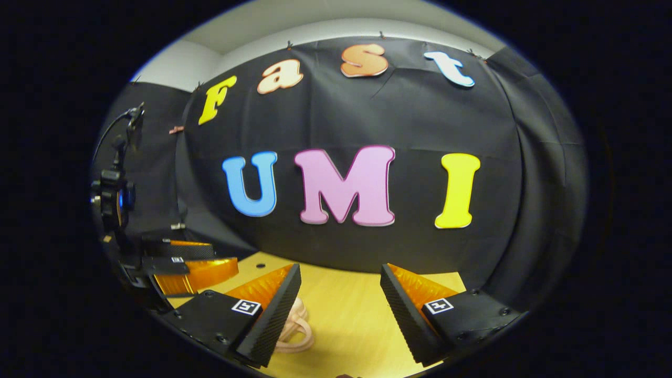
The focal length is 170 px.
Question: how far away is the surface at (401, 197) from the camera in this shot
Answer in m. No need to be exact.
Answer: 0.55 metres

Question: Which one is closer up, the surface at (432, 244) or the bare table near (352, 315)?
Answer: the bare table near (352, 315)

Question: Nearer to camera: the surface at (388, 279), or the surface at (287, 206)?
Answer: the surface at (388, 279)

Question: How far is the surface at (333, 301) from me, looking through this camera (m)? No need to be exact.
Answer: 0.52 metres

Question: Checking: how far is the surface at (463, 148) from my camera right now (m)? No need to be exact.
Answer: 0.46 metres

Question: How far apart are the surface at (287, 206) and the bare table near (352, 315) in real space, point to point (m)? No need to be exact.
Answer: 0.54 metres

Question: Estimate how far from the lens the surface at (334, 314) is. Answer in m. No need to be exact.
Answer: 0.44 metres

